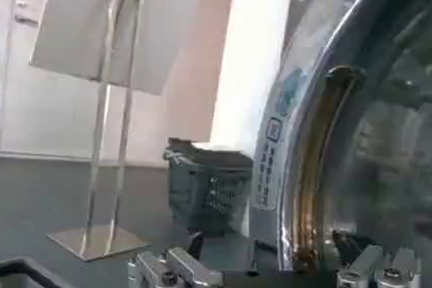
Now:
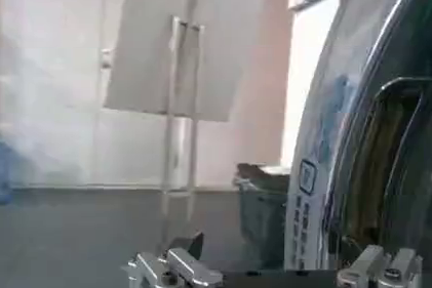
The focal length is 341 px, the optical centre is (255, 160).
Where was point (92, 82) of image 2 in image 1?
[2, 37]
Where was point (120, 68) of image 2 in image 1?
[50, 23]
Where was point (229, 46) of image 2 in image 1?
[169, 19]
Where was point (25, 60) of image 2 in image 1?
out of view
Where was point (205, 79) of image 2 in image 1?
[142, 50]
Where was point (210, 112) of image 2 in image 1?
[144, 84]
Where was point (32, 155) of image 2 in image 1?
out of view
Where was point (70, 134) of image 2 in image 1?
out of view
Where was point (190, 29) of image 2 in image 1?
out of view
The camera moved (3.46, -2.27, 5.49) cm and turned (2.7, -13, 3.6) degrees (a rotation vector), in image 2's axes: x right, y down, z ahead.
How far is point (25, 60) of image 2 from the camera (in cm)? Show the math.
Same point in image 1: out of view, so can't triangulate
Depth ≈ 185.9 cm
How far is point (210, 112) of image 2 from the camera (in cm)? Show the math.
Same point in image 1: (144, 84)
Lens distortion: small
Without the rotation = (144, 84) rotated by (-2.7, 13, -3.6) degrees = (222, 108)
Disparity in x = 222 − 210 = 12 px
Pixels from centre = 222 − 255 = -33 px
Depth = (focal length × move right − pixels from centre × move ahead) ÷ disparity = (341 × 3.46 − (-33) × 5.49) ÷ 12 = (1179.86 − (-181.17)) ÷ 12 = 1361.03 ÷ 12 = 113.4 cm
